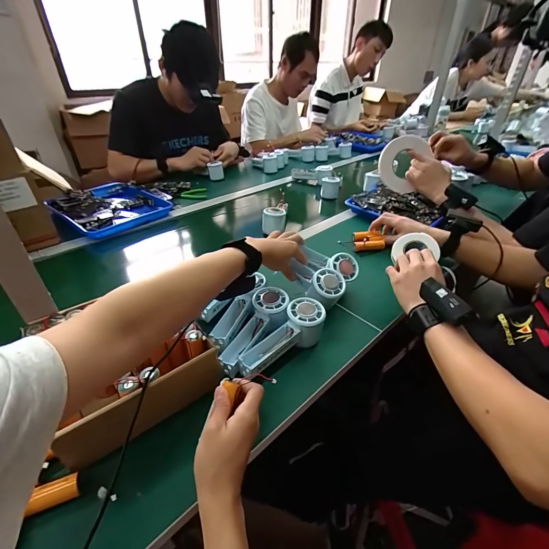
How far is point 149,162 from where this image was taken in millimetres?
1083

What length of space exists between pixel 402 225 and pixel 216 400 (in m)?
0.56

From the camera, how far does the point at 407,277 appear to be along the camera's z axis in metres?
0.50

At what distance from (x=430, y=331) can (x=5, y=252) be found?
0.56 m

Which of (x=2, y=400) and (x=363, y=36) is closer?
(x=2, y=400)

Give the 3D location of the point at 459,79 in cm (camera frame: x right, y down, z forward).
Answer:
(125.4, -131.8, 203.8)

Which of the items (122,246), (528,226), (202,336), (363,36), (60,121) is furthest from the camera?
(60,121)

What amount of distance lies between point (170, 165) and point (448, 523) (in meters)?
1.42

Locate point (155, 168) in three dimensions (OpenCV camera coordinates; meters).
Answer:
(-0.433, -0.386, 1.096)

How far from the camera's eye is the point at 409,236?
0.57m

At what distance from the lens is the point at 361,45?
65.82 inches

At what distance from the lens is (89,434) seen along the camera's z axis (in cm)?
29.8

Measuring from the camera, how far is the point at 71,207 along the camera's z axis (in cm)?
83.1

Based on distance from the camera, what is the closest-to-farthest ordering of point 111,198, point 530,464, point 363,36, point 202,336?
point 530,464 < point 202,336 < point 111,198 < point 363,36

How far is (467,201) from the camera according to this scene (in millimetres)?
712

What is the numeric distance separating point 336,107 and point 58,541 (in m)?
2.08

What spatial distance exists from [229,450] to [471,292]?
754 mm

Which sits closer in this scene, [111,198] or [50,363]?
[50,363]

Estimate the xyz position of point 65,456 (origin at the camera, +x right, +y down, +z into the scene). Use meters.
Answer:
(-0.211, 0.184, 0.304)

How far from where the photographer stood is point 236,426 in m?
0.30

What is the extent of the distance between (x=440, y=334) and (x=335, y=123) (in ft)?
5.77

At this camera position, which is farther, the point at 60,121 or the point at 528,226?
the point at 60,121

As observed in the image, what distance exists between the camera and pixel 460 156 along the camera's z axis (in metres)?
0.83
